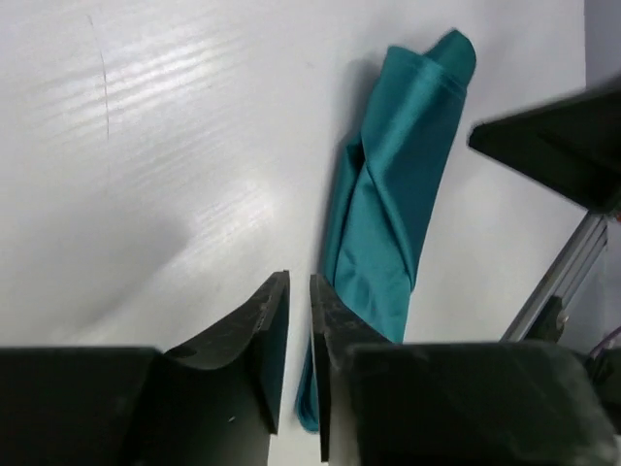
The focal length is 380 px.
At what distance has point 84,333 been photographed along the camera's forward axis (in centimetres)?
16.2

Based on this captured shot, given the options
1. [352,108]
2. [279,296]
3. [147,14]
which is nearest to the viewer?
[279,296]

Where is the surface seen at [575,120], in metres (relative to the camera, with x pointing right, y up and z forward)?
(0.133, 0.059, 0.190)

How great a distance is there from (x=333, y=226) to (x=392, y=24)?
14.4 centimetres

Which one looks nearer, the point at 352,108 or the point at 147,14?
the point at 147,14

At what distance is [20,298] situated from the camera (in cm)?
14.6

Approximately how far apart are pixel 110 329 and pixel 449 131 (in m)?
0.22

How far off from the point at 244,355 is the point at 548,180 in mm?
201

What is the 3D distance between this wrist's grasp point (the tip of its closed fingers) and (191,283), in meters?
0.07

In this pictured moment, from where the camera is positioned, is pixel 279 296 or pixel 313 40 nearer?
pixel 279 296

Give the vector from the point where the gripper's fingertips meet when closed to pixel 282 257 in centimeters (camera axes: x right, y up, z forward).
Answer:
(-1.2, 0.5, 7.5)

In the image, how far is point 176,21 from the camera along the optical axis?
0.547 feet

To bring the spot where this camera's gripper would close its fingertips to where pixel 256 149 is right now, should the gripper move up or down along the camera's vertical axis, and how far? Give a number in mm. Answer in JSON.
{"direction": "up", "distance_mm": 63}

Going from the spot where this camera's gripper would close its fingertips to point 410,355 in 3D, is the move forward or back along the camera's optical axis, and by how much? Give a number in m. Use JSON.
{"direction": "back", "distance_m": 0.117}

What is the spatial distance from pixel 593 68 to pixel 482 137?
43.0cm

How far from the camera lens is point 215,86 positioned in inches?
7.20

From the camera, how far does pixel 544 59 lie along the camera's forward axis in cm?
40.7

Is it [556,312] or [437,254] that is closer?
[437,254]

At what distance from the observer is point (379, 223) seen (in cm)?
23.8

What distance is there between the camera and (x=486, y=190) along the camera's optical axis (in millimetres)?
366

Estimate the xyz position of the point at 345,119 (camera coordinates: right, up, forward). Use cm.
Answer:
(2.1, 7.5, 23.9)

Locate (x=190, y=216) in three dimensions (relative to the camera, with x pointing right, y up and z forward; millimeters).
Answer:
(-60, 11, 185)

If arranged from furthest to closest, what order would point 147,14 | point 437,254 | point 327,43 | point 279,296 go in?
point 437,254
point 327,43
point 147,14
point 279,296

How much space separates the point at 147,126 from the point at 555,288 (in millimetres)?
556

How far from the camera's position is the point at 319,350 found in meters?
0.07

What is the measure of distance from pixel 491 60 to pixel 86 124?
33.3 centimetres

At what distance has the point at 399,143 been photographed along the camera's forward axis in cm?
22.3
